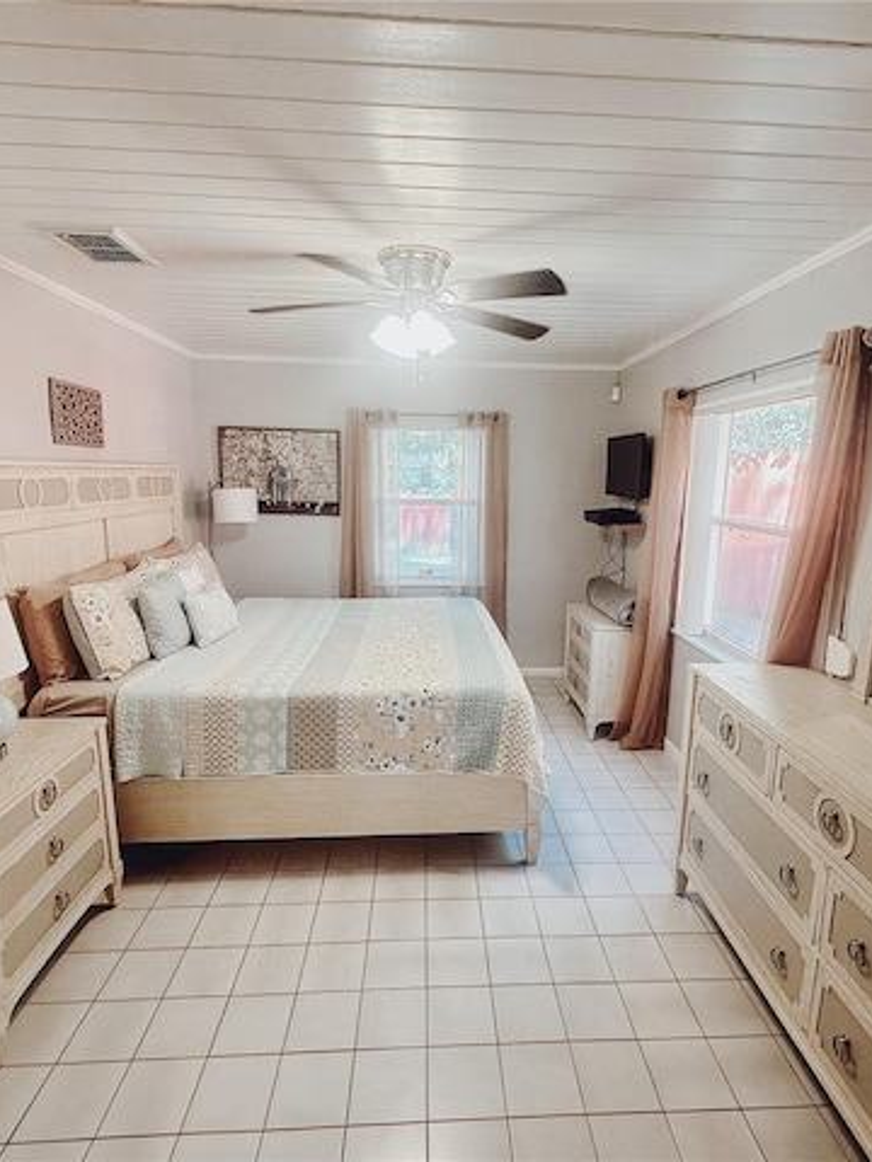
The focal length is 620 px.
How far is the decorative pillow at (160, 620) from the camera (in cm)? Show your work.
Endpoints: (154, 574), (176, 653)
True size ≈ 36.6 cm
Apparent size = √((176 − 154)² + (653 − 574)²) = 82 px
Distance = focal length × true size / apparent size = 620 × 36.6 / 82 = 276.7 cm
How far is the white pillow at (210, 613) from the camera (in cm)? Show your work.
Endpoints: (202, 589), (220, 640)
True size ≈ 26.5 cm
Apparent size = √((220 − 202)² + (640 − 589)²) = 54 px
Distance = focal length × true size / apparent size = 620 × 26.5 / 54 = 304.3 cm
